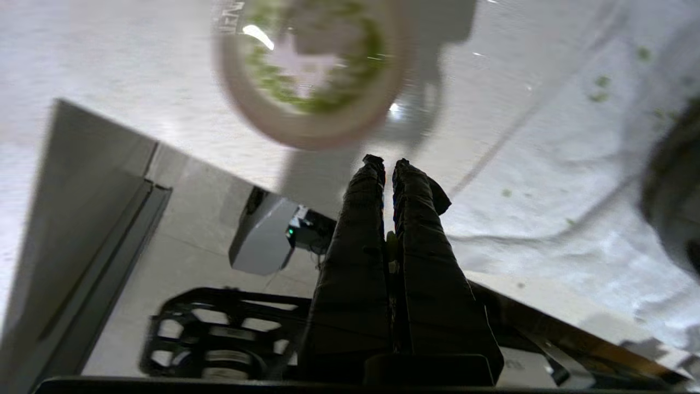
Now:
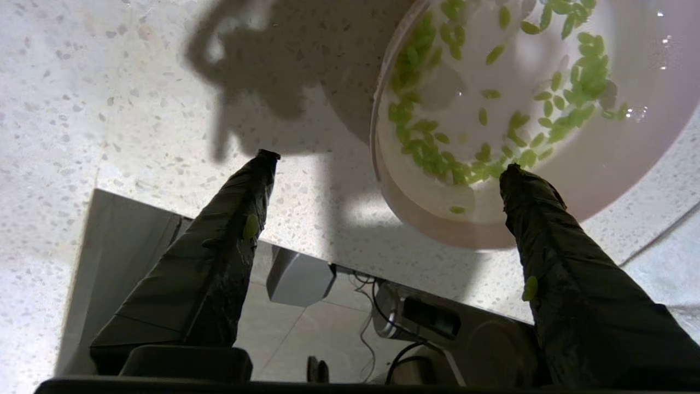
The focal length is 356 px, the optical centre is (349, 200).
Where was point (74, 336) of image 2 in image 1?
[38, 218]
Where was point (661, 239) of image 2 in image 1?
[468, 174]
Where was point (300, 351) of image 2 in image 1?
hidden
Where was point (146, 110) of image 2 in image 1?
[89, 45]
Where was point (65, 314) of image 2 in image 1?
[31, 194]
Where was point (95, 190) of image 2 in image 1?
[55, 98]
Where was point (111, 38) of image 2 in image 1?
out of view
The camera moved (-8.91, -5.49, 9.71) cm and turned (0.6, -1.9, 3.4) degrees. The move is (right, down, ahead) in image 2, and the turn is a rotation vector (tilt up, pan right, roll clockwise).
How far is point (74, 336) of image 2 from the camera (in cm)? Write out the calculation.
Same point in image 1: (38, 218)
Lens distortion: small
Without the rotation = (38, 218) rotated by (-0.6, 1.9, -3.4) degrees = (60, 239)
Shift in y = 239 - 336 = -97 px
Pixels from centre = 239 - 200 = 39 px
Depth = (focal length * move down - pixels from centre * move ahead) / shift = (356 * (-5.49) - 39 * 9.71) / (-97) = (-1954.44 - 378.69) / (-97) = -2333.13 / (-97) = 24.1 cm
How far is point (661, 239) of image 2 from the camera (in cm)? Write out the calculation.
Same point in image 1: (468, 174)
Lens distortion: small
Without the rotation = (468, 174) rotated by (-0.6, 1.9, -3.4) degrees = (479, 170)
Shift in x = 479 - 661 = -182 px
Pixels from centre = 479 - 349 = 130 px
Depth = (focal length * move right - pixels from centre * move ahead) / shift = (356 * (-8.91) - 130 * 9.71) / (-182) = (-3171.96 - 1262.3) / (-182) = -4434.26 / (-182) = 24.4 cm
